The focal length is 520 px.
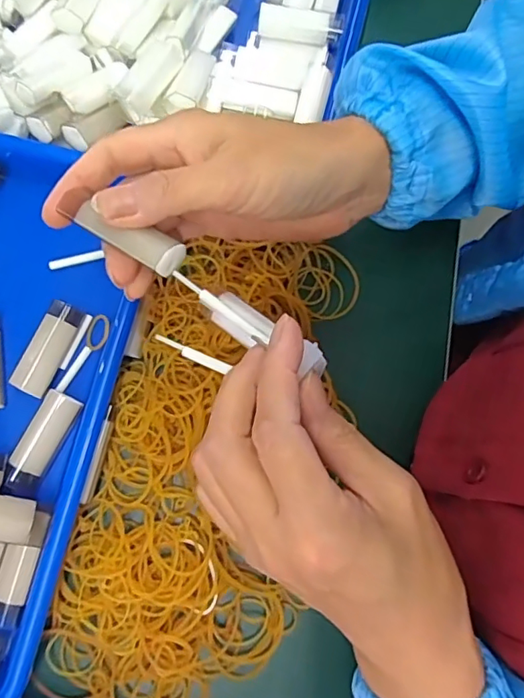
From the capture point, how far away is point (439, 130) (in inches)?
9.78

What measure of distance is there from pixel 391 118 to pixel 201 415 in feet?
0.63

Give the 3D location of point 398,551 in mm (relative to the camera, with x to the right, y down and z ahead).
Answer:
(49, 74, 199)

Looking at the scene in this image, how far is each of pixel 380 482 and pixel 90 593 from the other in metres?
0.20

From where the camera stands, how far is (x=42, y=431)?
1.011 feet

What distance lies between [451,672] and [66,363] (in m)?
0.26

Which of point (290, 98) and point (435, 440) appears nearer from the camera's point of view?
point (435, 440)

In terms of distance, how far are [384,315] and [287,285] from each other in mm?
78

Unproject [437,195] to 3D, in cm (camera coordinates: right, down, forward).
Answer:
(8.8, -7.8, 26.6)

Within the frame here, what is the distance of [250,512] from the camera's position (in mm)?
197

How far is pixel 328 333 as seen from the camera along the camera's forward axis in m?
0.38

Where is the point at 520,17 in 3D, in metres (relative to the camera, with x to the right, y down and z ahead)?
(0.131, -0.170, 0.267)

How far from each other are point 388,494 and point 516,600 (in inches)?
2.75

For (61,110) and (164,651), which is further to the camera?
(61,110)

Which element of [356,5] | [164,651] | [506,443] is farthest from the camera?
[356,5]

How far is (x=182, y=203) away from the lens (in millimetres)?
223

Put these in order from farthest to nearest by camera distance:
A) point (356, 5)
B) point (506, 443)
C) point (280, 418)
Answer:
point (356, 5) → point (506, 443) → point (280, 418)

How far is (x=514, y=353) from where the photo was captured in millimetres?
258

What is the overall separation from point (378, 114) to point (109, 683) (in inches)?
13.24

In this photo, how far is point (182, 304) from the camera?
0.33 m

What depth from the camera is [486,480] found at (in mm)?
246

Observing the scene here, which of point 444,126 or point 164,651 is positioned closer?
point 444,126

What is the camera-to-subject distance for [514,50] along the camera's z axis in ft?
0.86
